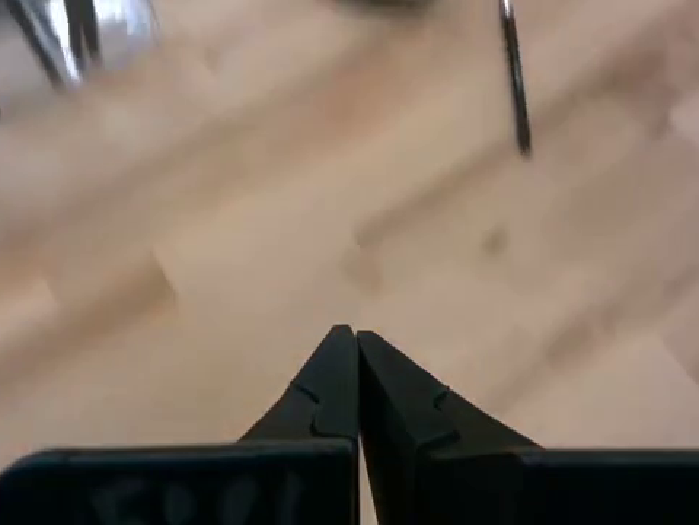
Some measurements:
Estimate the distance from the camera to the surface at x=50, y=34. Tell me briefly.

Roughly 24.9 cm from the viewpoint.

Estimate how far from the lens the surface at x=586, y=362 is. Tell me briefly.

26.3 cm from the camera.

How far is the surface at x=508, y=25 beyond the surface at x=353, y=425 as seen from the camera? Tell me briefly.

25.8 cm, approximately.

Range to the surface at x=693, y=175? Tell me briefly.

About 31.2 cm.

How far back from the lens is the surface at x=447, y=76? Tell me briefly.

Around 30.4 cm.

